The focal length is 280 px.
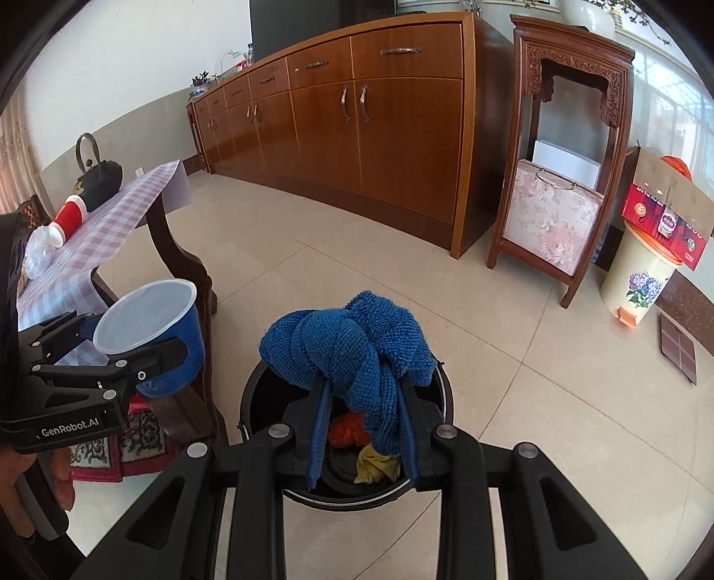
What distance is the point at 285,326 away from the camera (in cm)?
12.1

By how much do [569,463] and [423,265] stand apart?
2.252ft

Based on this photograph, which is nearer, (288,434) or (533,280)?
(288,434)

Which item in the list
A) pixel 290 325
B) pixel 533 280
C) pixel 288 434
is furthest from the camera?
pixel 533 280

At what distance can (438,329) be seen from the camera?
0.66 meters

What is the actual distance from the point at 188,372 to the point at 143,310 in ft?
0.24

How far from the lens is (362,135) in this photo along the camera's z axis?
0.80 m

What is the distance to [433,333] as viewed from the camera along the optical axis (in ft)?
2.13

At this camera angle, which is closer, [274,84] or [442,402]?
[442,402]

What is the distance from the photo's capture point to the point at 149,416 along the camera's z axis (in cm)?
41.2

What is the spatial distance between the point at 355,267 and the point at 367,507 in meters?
0.71

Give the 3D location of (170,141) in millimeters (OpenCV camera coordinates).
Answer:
(-1921, -1679, 1884)

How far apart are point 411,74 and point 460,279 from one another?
629 mm

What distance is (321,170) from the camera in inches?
41.73

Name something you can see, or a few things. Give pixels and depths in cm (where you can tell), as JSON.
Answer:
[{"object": "red scrap", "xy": [346, 428], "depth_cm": 45.5}, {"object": "clear plastic wad", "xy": [40, 250]}, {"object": "dark kettle", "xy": [96, 176]}, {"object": "bench", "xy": [112, 223]}, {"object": "red roll", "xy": [69, 219]}, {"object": "yellow scrap", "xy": [375, 464], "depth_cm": 40.5}]

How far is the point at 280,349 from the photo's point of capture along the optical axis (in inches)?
4.58

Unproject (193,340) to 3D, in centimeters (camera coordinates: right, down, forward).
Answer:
(-10.8, 2.1, 15.4)

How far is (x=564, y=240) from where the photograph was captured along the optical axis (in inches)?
23.00
